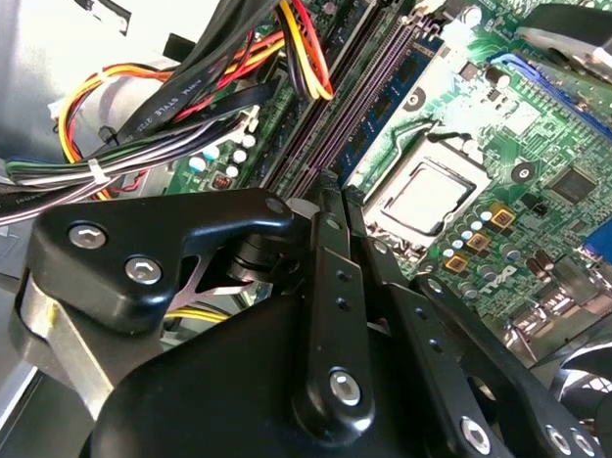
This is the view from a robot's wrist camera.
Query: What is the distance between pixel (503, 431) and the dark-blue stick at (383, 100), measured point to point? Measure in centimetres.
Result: 12.9 centimetres
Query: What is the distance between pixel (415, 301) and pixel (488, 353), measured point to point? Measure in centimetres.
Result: 2.3 centimetres
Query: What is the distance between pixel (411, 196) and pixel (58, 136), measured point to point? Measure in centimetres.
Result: 18.7 centimetres
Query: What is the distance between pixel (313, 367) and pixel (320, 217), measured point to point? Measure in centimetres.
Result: 6.5 centimetres
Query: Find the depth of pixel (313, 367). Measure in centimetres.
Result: 6.4 centimetres
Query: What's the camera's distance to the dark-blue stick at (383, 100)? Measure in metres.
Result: 0.167 metres
